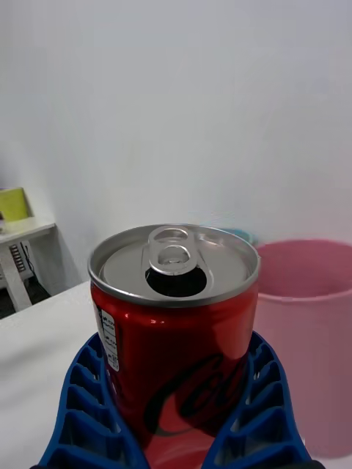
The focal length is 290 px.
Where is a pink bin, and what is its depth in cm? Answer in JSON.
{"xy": [312, 323], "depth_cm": 28.0}
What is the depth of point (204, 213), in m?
0.584
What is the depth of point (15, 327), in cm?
80.3
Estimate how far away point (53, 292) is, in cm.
253.3
